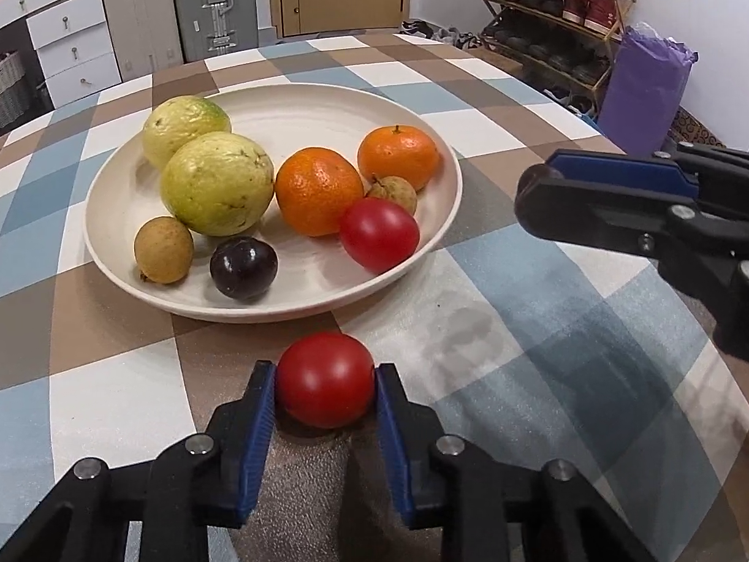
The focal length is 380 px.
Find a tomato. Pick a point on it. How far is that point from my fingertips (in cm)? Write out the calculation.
Where the fingertips would meet: pixel (324, 374), depth ≈ 13.1 cm
Tomato: pixel (325, 379), depth ≈ 11.9 cm
Ahead = object depth - fingertip depth = 11.9 - 13.1 = -1.2 cm
Right of the fingertips ≈ 0.0 cm
Down from the fingertips ≈ -0.2 cm
Total distance = sqrt(ahead^2 + right^2 + down^2) = sqrt((-1.2)^2 + 0.0^2 + (-0.2)^2) = 1.2 cm
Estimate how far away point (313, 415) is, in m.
0.120
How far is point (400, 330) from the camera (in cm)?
17.9
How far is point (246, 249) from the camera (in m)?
0.173
